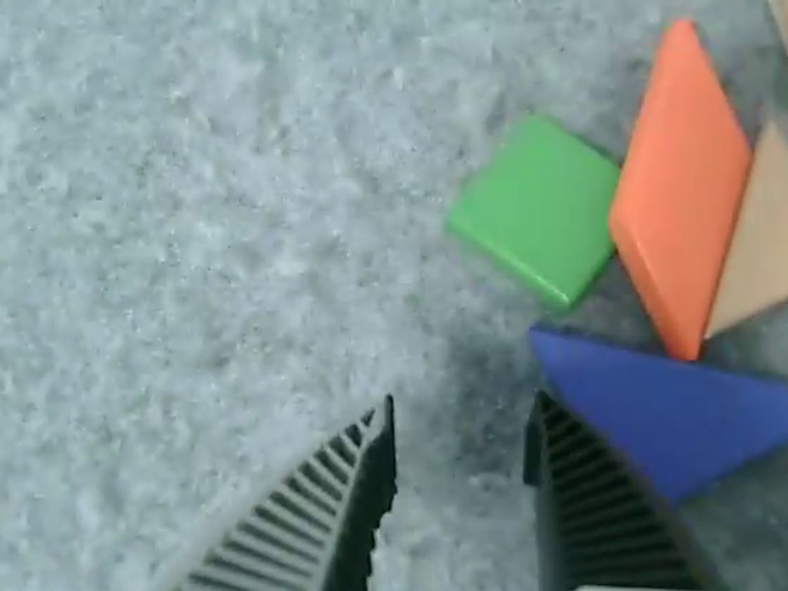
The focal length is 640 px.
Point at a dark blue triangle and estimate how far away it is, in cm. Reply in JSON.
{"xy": [676, 411], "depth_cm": 12.2}
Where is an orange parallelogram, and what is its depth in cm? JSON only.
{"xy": [678, 185], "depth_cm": 12.1}
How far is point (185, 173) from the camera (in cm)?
16.9
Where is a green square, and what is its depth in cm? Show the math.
Position in the image: (538, 210)
Opposite edges: (490, 162), (613, 252)
Size in pixels = √((613 - 490)² + (252 - 162)²) = 152 px
True size ≈ 3.2 cm
Depth = focal length · true size / size in pixels = 640 · 3.2 / 152 = 13.5 cm
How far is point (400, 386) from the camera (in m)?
0.146
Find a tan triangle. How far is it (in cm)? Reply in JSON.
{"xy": [781, 246], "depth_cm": 12.4}
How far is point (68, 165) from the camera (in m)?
0.178
